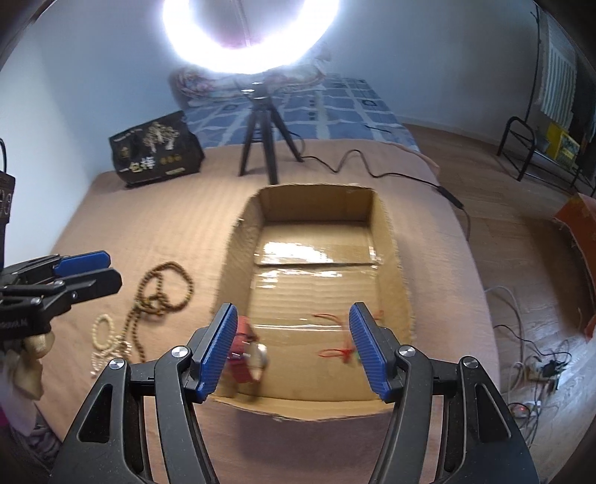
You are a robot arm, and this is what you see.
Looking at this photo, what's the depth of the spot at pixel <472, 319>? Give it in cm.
22.4
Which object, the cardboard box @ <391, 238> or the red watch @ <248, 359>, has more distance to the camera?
cardboard box
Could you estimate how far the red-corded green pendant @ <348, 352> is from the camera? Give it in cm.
21.4
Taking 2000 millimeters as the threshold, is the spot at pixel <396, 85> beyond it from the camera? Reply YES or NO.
NO
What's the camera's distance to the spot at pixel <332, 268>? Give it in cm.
28.3
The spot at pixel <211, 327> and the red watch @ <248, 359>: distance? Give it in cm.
10.3
